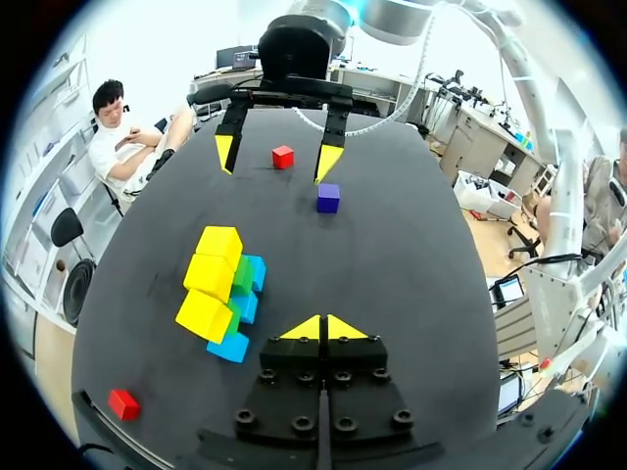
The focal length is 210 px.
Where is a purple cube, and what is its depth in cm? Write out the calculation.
Location: (327, 191)
Endpoints: (328, 184), (328, 212)
Apparent size = 212 - 184 = 28 px
Actual size ≈ 4.2 cm
Distance = focal length × actual size / apparent size = 210 × 4.2 / 28 = 31.5 cm
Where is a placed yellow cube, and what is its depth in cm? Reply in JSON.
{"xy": [210, 274], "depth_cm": 14.4}
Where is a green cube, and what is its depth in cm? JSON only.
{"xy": [245, 274], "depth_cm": 18.2}
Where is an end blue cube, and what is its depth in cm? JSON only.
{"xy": [231, 350], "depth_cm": 15.9}
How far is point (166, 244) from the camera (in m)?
0.254
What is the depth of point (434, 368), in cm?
18.2
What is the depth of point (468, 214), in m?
1.504
